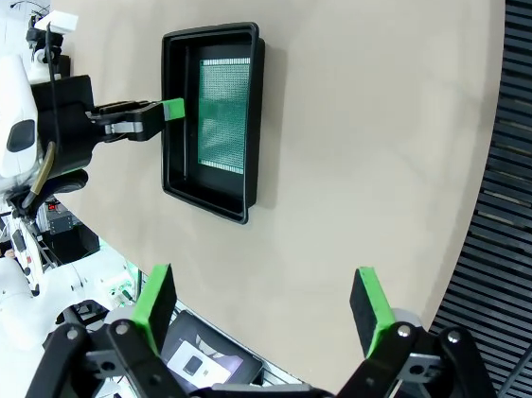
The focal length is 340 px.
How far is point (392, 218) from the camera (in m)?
0.26
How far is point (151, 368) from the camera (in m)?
0.07
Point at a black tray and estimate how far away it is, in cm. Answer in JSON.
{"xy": [213, 64], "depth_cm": 35.5}
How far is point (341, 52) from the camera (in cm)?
26.4
